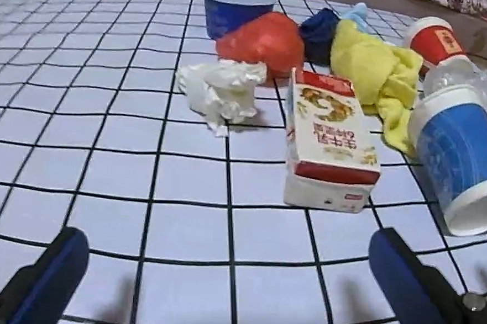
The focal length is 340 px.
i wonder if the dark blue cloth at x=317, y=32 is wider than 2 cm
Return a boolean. True
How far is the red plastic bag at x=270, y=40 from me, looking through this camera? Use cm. About 27.5 cm
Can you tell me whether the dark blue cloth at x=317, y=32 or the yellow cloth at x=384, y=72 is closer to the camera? The yellow cloth
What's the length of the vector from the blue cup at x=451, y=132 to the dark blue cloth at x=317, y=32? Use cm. About 17.3 cm
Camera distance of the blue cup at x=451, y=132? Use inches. About 7.0 in
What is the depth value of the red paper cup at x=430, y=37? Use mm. About 325 mm
